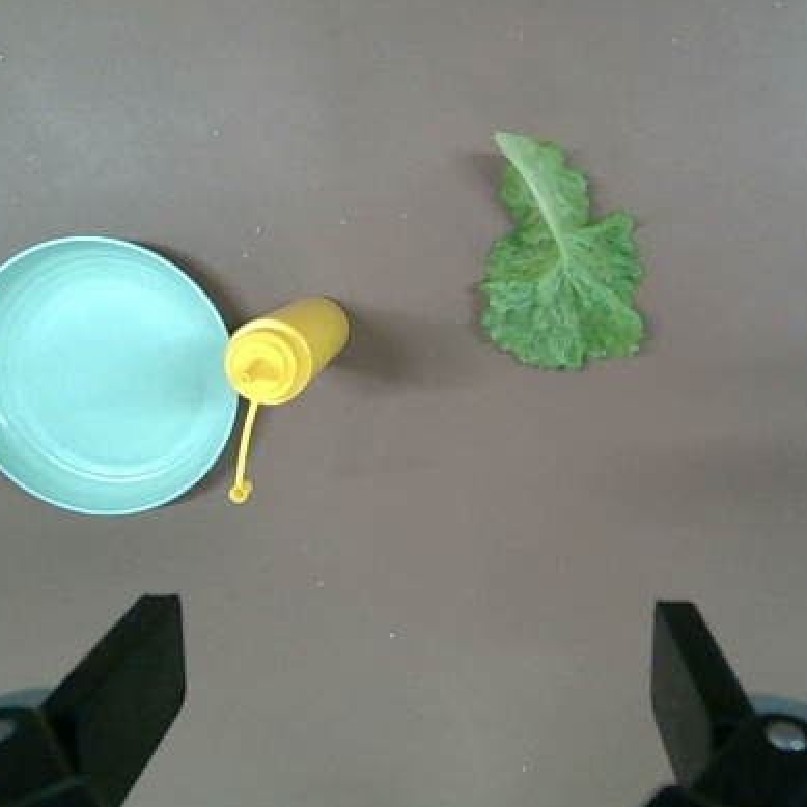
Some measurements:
Reading the picture like a line of English text, which of the yellow squeeze bottle at x=276, y=353 or the green lettuce leaf would you reach last?
A) the green lettuce leaf B) the yellow squeeze bottle

A) the green lettuce leaf

If the camera pans right, does the green lettuce leaf leave the frame earlier or later than whatever is at the centre right now?
A) earlier B) later

B) later

Which direction, right or left, would a camera pan that heads away from the yellow squeeze bottle at x=276, y=353?
A) right B) left

A) right

